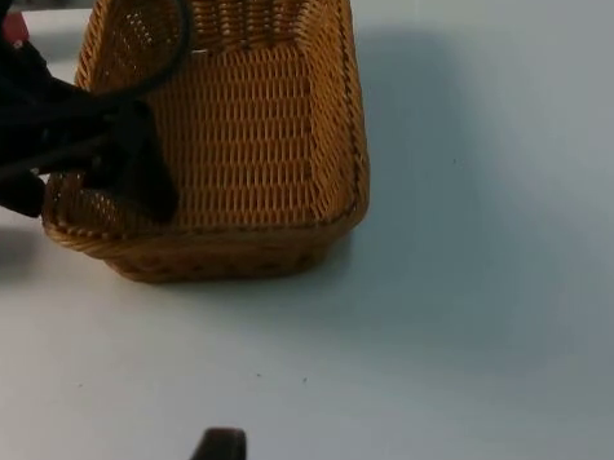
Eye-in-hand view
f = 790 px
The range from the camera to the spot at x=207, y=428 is 43.8 cm.
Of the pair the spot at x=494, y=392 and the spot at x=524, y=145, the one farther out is the spot at x=524, y=145.
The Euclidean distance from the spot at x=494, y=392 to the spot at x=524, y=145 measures 21.9 cm.
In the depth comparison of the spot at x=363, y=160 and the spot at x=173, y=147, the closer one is the spot at x=363, y=160.
